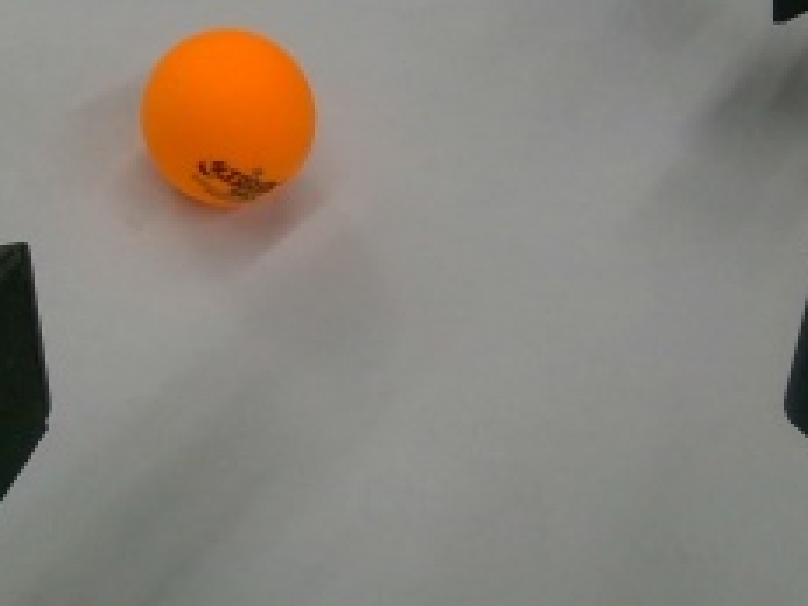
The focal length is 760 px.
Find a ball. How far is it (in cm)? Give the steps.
Position in the image: (229, 117)
Opposite edges: (229, 29), (229, 208)
Apparent span = 208 - 29 = 179 px
True span ≈ 4.0 cm
Distance = focal length × true span / apparent span = 760 × 4.0 / 179 = 17.0 cm
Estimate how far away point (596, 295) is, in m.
0.205
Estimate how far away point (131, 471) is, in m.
0.150
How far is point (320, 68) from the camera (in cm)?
22.3
